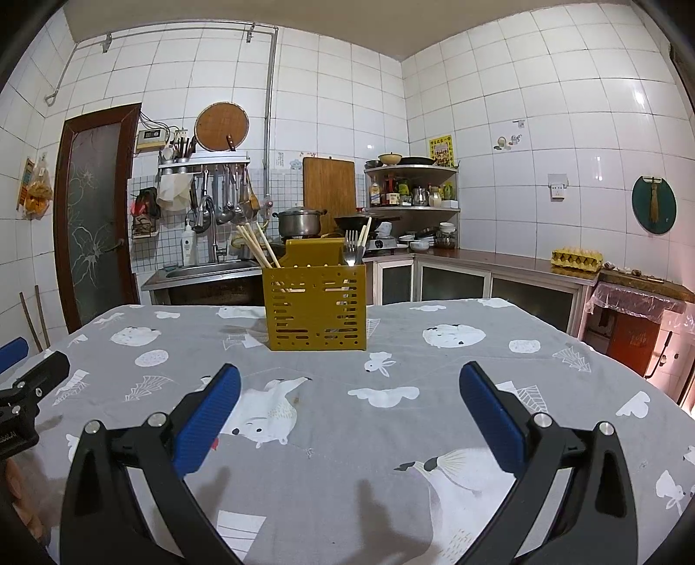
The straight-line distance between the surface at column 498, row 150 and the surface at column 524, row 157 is 0.7ft.
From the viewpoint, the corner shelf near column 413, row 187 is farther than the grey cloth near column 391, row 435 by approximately 6.0ft.
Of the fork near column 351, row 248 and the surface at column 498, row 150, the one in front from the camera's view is the fork near column 351, row 248.
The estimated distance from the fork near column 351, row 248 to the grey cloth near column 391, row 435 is 1.0ft.
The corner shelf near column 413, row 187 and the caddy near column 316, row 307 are 6.4ft apart.
